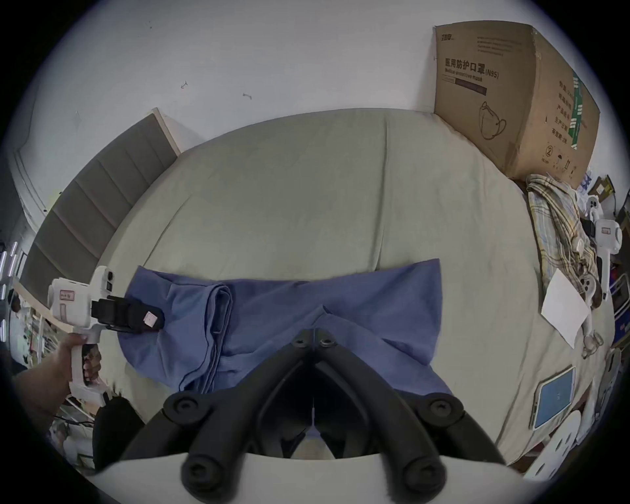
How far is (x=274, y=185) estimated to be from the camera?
371 mm

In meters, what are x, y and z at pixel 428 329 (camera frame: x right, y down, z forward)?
(0.130, 0.088, 0.176)

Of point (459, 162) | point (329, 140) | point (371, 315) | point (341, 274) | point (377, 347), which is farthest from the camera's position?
point (329, 140)

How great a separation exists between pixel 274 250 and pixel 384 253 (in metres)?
0.16

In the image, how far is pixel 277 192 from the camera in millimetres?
352

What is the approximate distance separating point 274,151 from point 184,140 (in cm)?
88.7

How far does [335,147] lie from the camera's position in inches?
17.14

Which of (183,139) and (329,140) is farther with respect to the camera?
(183,139)

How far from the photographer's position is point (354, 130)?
0.50 m

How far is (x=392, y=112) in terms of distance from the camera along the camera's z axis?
61.5 cm

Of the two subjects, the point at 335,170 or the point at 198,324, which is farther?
the point at 335,170

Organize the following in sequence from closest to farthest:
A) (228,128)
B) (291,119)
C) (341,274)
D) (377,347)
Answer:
(377,347) < (341,274) < (291,119) < (228,128)

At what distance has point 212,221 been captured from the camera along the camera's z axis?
34.1 cm

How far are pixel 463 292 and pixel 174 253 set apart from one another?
0.49 m

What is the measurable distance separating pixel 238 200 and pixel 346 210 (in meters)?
0.23

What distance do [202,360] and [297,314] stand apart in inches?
5.77

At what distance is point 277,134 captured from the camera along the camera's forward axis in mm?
585

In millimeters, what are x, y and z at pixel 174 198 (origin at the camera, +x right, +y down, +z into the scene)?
(-451, -174, 468)

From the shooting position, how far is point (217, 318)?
227 millimetres

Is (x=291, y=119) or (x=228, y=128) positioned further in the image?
(x=228, y=128)

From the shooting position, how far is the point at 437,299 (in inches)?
7.12

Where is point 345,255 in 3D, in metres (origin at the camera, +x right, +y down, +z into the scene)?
(0.040, 0.004, 0.245)

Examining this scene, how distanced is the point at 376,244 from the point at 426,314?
11.3 centimetres
